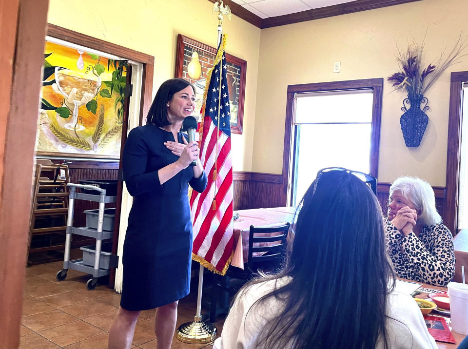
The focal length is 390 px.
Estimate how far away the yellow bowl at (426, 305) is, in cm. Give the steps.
Endpoints: (417, 298), (426, 314)
Actual size ≈ 6.6 cm
Size in the image = √((426 − 417)² + (314 − 298)²) = 18 px
Distance = focal length × actual size / size in the image = 390 × 6.6 / 18 = 143.0 cm
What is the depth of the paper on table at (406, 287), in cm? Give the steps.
Endpoints: (396, 281), (421, 286)
Actual size ≈ 10.5 cm
Size in the image = √((421 − 396)² + (286 − 281)²) = 25 px
Distance = focal length × actual size / size in the image = 390 × 10.5 / 25 = 163.8 cm
